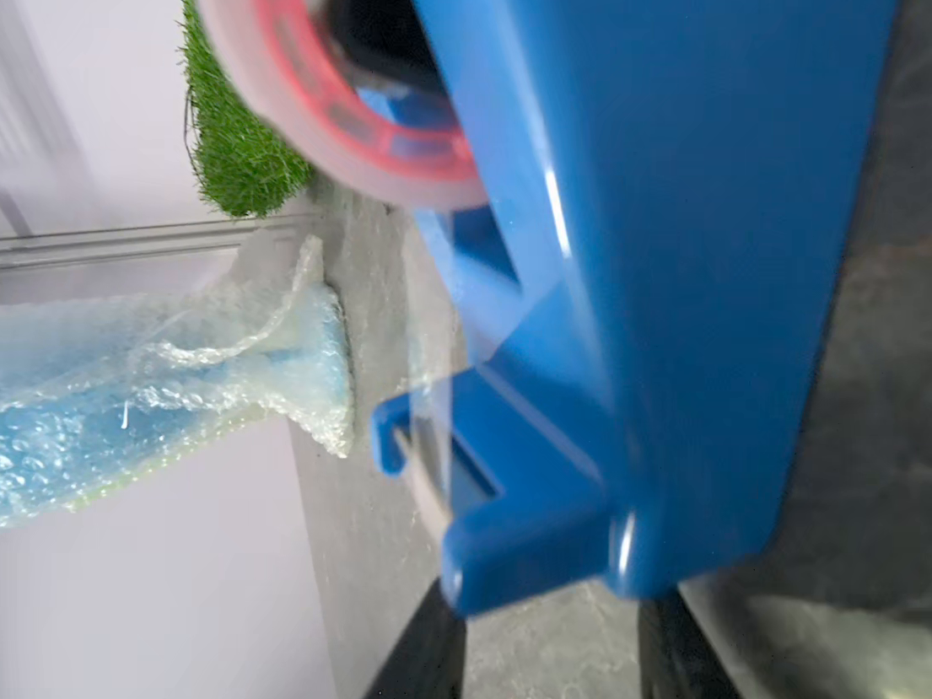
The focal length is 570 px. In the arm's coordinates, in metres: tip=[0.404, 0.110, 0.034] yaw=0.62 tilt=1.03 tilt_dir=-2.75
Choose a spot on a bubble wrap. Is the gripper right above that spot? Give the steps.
Bubble wrap: at (61, 396)
Spot straight below the gripper: (653, 562)
Error right in the image ≈ -0.245 m
Error up in the image ≈ -0.038 m (as if seen from straight overhead; perspective puts the point's pixel above the landing spot)
Image right, in the arm's axes = (cos(yaw), sin(yaw)) = (cos(0.62), sin(0.62)) = (0.814, 0.581)
Image up, in the arm's axes = (-sin(yaw), cos(yaw)) = (-0.581, 0.814)
Move = error right · image right + error up · image up = -0.245 · (0.814, 0.581) + (-0.038) · (-0.581, 0.814) = (-0.177, -0.173) m
Goal = tip + move = (0.404, 0.110) + (-0.177, -0.173) = (0.227, -0.063) m
Length of the move = √((-0.177)² + (-0.173)²) = 0.248 m
Lined up (within 0.02 m)? 0.248 ≥ 0.02, so no
